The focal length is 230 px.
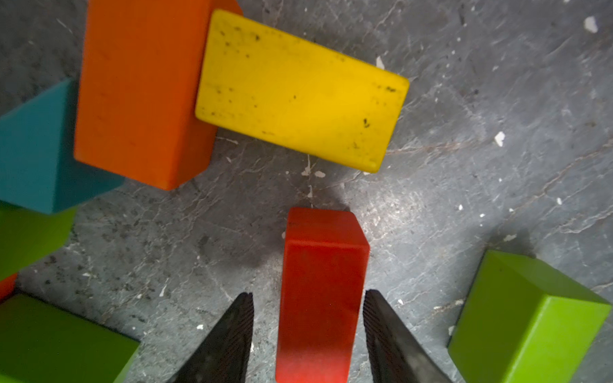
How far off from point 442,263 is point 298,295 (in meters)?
0.08

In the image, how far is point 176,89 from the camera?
6.2 centimetres

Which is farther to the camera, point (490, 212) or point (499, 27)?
point (490, 212)

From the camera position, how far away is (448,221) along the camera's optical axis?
0.11 metres

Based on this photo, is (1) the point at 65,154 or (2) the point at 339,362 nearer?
(1) the point at 65,154

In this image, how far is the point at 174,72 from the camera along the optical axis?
6.0cm

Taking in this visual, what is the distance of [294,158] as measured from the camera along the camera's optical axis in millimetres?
98

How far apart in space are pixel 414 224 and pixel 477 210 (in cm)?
3.0

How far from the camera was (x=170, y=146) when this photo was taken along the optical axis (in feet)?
0.22

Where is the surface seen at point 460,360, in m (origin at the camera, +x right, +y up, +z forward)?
(0.080, -0.082, 0.121)

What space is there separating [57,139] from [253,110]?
56 millimetres

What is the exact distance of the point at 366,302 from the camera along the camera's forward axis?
0.09 m

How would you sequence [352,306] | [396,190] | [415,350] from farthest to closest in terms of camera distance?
1. [396,190]
2. [352,306]
3. [415,350]

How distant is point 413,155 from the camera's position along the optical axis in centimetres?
9.9

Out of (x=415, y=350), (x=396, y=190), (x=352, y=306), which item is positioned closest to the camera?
(x=415, y=350)

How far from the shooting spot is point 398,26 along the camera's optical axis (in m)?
0.08

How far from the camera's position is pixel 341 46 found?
0.09 meters

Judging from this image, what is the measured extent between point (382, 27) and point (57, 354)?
18.6cm

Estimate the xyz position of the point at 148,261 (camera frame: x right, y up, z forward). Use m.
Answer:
(-0.075, -0.031, 0.110)

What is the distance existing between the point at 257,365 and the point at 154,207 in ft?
0.32

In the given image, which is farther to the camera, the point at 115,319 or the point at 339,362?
the point at 115,319

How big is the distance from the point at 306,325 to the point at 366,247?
1.39 inches

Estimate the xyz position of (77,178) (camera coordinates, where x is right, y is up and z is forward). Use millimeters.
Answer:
(-75, 4, 75)
